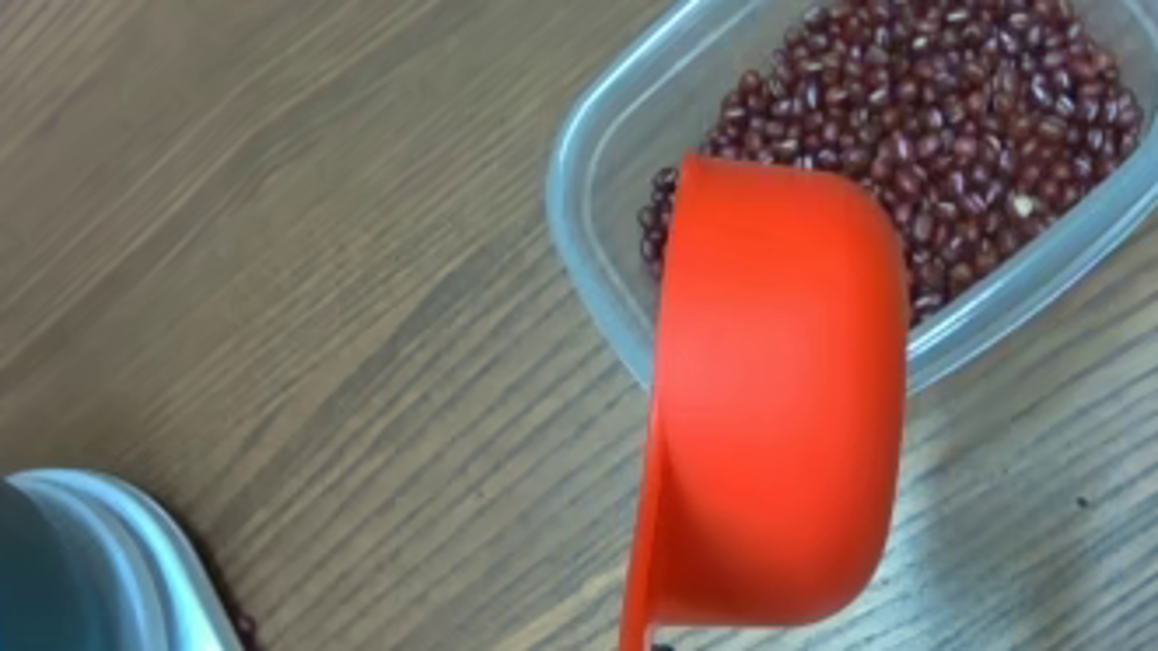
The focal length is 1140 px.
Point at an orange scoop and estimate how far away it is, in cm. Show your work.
Location: (781, 358)
Edges: (749, 625), (803, 173)
Size in pixels = √((803 - 749)² + (625 - 173)²) = 455 px
Real size ≈ 5.2 cm
Depth = focal length × real size / size in pixels = 1140 × 5.2 / 455 = 13.0 cm
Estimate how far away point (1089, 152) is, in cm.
29.1
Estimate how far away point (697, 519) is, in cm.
12.1
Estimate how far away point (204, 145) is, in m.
0.444
